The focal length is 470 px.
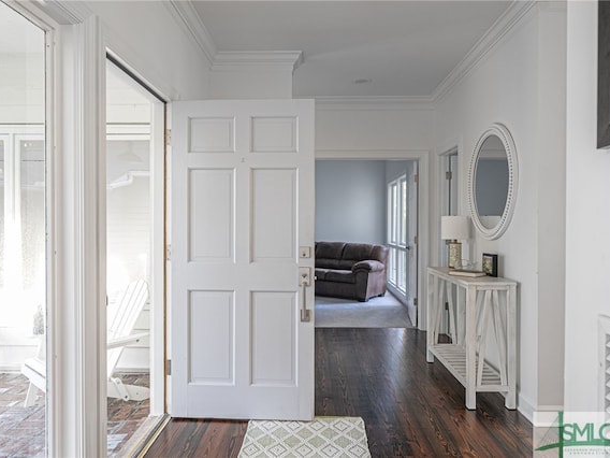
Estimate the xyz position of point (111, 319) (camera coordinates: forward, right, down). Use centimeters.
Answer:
(363, -152, 71)

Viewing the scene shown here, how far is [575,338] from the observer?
1.42 meters

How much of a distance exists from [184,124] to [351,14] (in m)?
1.32

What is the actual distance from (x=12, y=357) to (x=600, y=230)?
1.96 m

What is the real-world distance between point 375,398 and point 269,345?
930 millimetres

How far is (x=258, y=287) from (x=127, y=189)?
1618 millimetres

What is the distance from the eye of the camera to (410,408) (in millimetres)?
3104

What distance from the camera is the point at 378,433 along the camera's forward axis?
2722mm

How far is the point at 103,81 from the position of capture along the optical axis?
1.92 metres

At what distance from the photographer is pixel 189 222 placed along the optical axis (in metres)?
2.89

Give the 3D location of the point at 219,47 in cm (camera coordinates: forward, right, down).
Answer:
(369, -68, -144)

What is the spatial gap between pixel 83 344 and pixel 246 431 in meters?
1.30

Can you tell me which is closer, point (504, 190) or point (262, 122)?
point (262, 122)

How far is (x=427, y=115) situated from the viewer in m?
5.26

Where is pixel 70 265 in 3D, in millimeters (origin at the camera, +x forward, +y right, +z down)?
(1768, -896, 137)

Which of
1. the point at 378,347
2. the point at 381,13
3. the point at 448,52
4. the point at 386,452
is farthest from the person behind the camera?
the point at 378,347

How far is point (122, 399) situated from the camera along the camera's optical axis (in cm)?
330

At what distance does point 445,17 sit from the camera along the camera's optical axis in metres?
3.16

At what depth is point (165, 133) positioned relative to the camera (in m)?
2.95

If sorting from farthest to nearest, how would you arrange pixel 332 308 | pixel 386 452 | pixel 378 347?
pixel 332 308 → pixel 378 347 → pixel 386 452

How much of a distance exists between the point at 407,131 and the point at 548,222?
2.64 meters

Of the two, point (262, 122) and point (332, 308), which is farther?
point (332, 308)

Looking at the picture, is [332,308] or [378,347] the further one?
[332,308]
